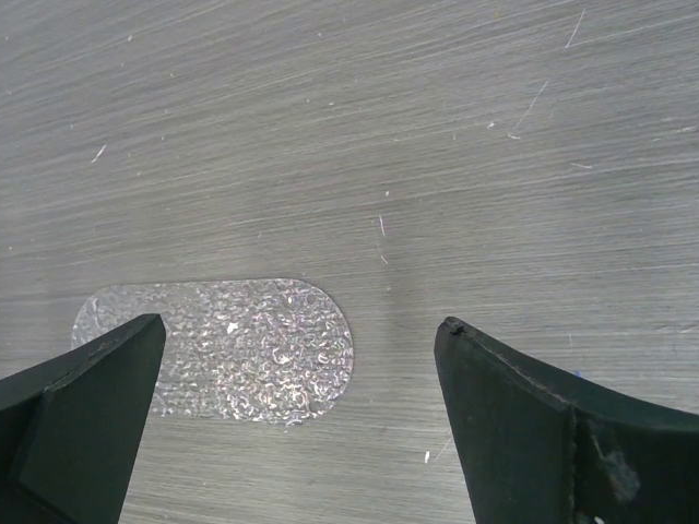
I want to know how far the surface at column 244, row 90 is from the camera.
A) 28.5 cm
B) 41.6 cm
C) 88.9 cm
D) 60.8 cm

B

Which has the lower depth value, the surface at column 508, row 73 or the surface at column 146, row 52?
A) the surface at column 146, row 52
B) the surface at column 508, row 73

B

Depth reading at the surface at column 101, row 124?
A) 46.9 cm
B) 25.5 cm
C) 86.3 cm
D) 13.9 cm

A

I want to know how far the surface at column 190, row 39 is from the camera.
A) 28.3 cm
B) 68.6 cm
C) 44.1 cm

C

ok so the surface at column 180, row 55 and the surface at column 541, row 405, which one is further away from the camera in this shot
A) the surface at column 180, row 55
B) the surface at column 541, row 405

A

